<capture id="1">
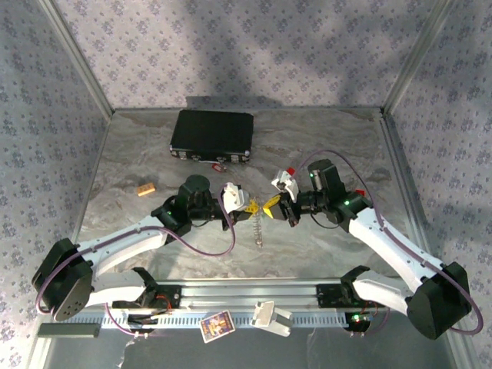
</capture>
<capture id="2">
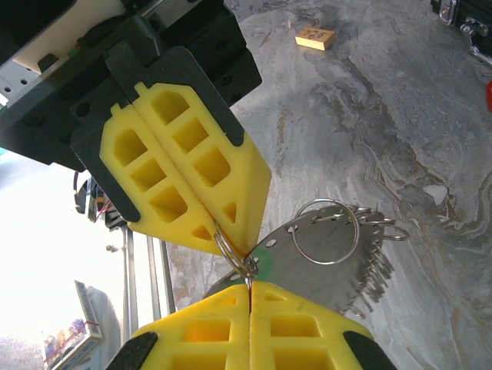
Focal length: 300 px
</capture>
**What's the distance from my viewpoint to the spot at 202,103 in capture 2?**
101 mm.

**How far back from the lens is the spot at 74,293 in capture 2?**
360 mm.

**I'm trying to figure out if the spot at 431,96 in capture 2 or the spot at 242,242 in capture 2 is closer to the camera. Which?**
The spot at 242,242 in capture 2.

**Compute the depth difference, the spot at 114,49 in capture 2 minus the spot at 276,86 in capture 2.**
-360 mm.

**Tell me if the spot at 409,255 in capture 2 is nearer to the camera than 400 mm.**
Yes.

